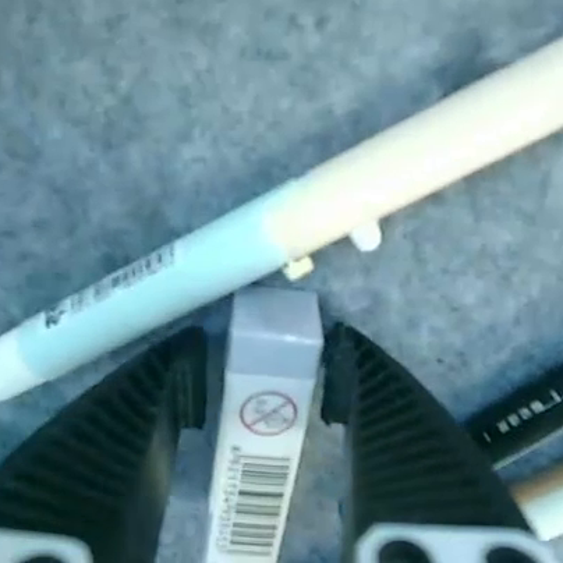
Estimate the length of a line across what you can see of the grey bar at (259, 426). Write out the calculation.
Actual size ≈ 1.6 cm
Endpoints: (218, 422), (306, 432)
Size in pixels = √((306 − 218)² + (432 − 422)²) = 89 px
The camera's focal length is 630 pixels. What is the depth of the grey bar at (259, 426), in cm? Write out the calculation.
Distance = focal length × actual size / size in pixels = 630 × 1.6 / 89 = 11.3 cm
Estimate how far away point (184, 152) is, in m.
0.105
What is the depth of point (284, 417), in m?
0.110
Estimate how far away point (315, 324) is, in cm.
10.8
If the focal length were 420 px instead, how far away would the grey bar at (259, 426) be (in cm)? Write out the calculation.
Distance = focal length × actual size / size in pixels = 420 × 1.6 / 89 = 7.6 cm
